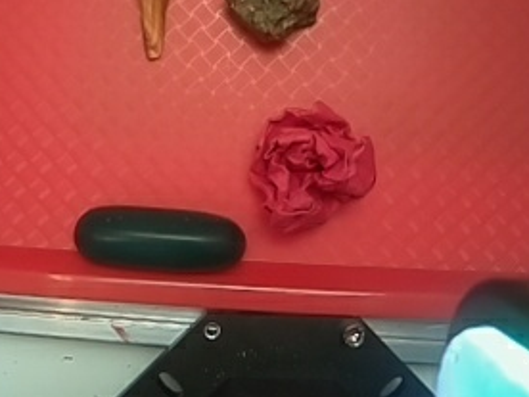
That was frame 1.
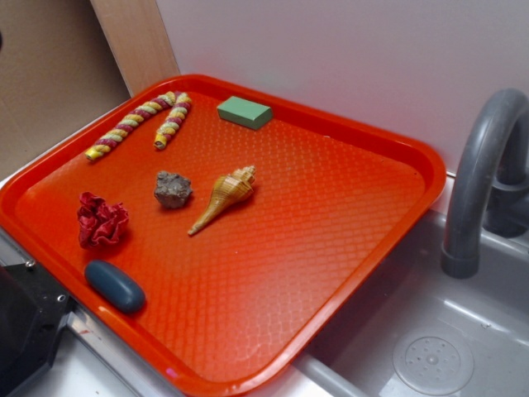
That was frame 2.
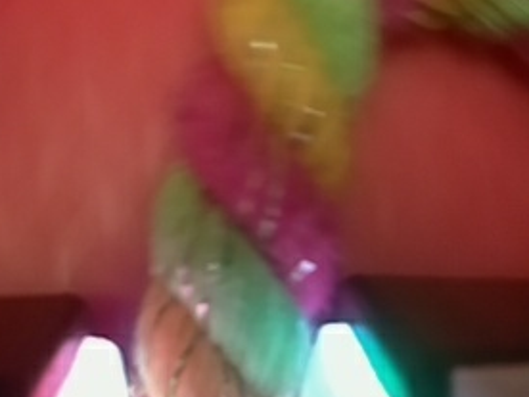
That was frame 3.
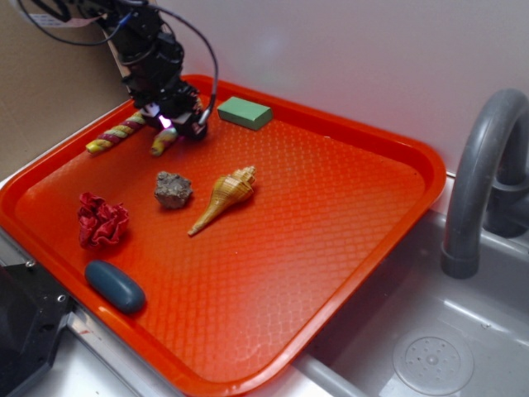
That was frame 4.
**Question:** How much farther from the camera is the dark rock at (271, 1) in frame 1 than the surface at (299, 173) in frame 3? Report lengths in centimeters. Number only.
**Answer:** 19.4

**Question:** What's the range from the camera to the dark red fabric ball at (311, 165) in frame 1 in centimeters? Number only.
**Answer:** 25.5

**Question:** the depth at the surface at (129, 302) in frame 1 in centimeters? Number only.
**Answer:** 27.5

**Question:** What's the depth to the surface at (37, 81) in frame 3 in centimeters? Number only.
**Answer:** 7.2

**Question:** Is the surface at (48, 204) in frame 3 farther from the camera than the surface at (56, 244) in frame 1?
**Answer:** no

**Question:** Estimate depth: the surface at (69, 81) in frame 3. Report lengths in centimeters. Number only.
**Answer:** 7.2

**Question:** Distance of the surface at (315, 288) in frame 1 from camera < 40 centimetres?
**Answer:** yes

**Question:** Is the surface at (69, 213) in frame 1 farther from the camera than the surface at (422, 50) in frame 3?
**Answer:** yes

